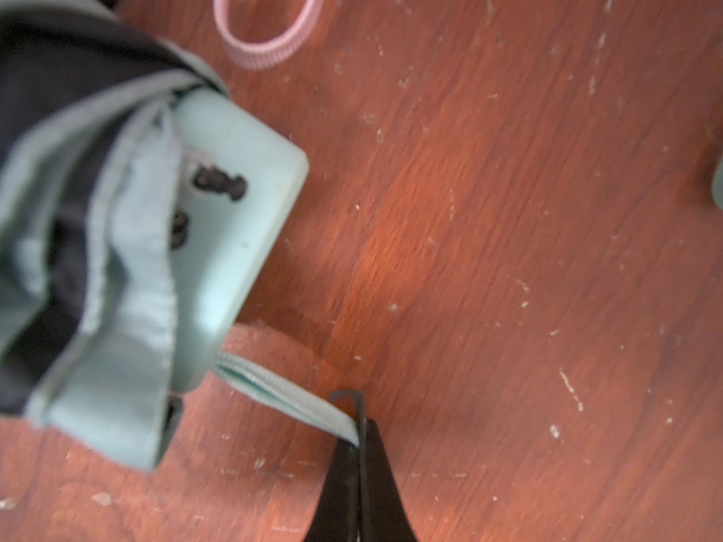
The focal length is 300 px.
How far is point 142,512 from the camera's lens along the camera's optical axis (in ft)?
0.31

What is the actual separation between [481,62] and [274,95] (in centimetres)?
5.3

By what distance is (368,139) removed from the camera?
3.07 inches

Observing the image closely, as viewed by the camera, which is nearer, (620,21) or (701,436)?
(620,21)

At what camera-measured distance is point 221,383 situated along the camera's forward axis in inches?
3.45

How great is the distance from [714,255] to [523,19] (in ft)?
0.31

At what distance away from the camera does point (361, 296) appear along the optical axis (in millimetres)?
87

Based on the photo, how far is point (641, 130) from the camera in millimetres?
86

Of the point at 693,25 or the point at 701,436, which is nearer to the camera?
the point at 693,25

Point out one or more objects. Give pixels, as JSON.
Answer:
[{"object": "handle", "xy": [286, 394]}]

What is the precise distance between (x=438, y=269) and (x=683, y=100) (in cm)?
8.3

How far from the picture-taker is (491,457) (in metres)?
0.10

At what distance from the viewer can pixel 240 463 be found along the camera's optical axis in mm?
94

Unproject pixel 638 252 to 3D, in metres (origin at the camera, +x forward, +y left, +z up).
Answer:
(0.094, -0.087, 0.005)

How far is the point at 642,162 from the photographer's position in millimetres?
88

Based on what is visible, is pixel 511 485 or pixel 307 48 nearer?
pixel 307 48

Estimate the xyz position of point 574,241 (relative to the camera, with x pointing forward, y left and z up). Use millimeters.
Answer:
(91, -64, 8)
